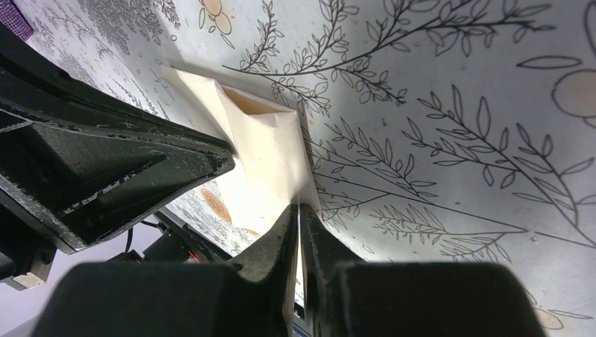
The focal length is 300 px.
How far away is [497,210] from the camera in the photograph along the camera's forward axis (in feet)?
0.265

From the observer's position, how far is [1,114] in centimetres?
10.2

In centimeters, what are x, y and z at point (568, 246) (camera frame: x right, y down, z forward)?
(6.6, 1.8, 7.4)

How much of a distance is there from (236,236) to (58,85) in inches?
7.83

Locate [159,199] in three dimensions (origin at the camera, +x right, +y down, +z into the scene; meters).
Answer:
(-0.073, 0.014, 0.156)

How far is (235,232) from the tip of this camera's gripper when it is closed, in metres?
0.153

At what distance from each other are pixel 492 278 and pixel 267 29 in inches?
3.51

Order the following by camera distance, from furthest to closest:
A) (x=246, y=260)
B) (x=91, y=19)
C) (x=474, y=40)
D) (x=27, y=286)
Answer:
(x=91, y=19), (x=27, y=286), (x=246, y=260), (x=474, y=40)

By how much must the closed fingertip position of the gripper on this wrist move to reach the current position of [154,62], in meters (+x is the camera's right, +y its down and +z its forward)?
(-0.080, -0.078, 0.016)

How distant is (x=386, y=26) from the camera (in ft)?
0.227

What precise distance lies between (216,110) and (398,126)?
0.093 m

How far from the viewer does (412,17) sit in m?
0.064

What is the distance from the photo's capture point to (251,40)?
0.336ft

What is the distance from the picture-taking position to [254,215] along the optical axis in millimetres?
202

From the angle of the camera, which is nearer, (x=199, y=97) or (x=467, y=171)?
(x=467, y=171)

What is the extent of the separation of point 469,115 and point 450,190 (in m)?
0.026

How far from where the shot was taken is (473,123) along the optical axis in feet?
0.230

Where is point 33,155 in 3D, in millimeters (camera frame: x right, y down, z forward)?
(-110, -7, 123)

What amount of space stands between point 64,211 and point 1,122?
4.3 cm

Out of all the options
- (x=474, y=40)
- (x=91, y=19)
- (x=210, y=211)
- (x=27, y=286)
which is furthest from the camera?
(x=210, y=211)

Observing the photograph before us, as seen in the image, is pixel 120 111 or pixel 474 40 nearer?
pixel 474 40

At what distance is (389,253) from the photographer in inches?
5.10

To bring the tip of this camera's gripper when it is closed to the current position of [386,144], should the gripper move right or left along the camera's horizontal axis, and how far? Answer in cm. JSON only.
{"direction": "right", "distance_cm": 2.7}

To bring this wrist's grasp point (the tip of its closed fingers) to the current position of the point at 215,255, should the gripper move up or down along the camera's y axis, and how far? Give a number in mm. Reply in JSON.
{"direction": "down", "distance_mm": 108}

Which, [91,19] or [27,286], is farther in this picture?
[91,19]

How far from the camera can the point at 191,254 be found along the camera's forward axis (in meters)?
0.532

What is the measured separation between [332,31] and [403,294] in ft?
0.227
